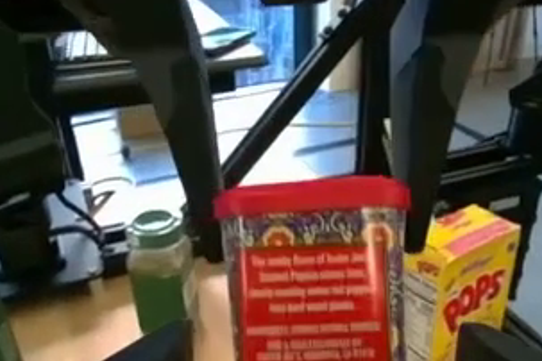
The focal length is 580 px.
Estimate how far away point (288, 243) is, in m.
0.131
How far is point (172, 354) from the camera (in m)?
0.091
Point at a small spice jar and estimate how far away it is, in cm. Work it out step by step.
Pixel: (160, 263)
Edges: (129, 275), (192, 264)
Size in the image = √((192 - 129)² + (275 - 264)²) = 64 px
True size ≈ 4.9 cm
Distance = focal length · true size / size in the image = 580 · 4.9 / 64 = 44.4 cm
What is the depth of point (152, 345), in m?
0.092
